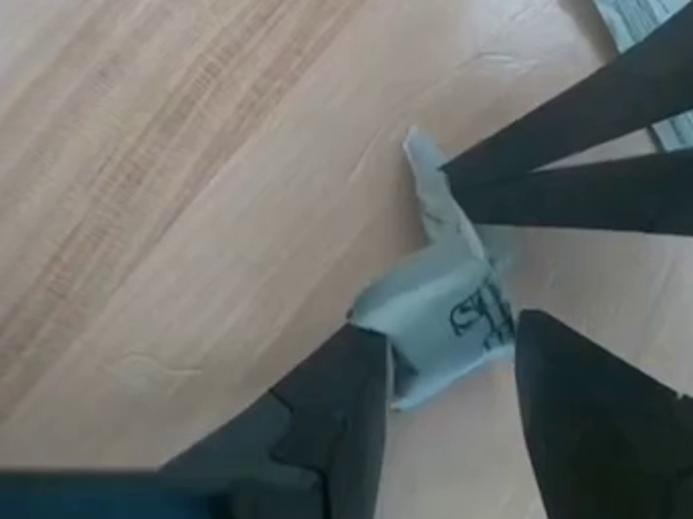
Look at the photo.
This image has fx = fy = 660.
Question: The surface at x=326, y=451: more than 30 mm from the lens or not? Answer in JSON.
Answer: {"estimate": true}

Question: Give me the range from the camera to the surface at x=619, y=469. Give it in mm. Answer in JSON.
Answer: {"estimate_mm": 68}

Question: Which of the surface at x=215, y=441 and the surface at x=81, y=299 is at the greater distance from the camera? Answer in JSON.
Answer: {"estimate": "surface at x=81, y=299"}

Question: How far into the scene is the surface at x=53, y=459, counting from the camera? Give it in mm. Answer in JSON.
Answer: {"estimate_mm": 89}

Question: how far is the surface at x=215, y=441 from the surface at x=302, y=273 in real life
Give it in mm. Answer in JSON.
Answer: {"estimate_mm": 45}

Question: Can you tell how far the surface at x=302, y=273 is from the camera? Give it in mm. Answer in JSON.
Answer: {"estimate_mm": 108}

